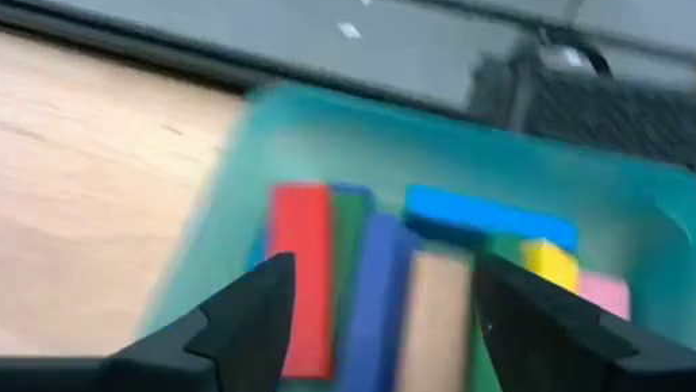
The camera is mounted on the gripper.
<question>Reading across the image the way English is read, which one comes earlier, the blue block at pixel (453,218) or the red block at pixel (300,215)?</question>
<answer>the red block</answer>
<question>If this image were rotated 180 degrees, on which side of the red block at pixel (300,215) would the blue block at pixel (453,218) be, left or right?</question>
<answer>left</answer>
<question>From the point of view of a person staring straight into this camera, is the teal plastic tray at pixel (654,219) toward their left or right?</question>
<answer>left</answer>
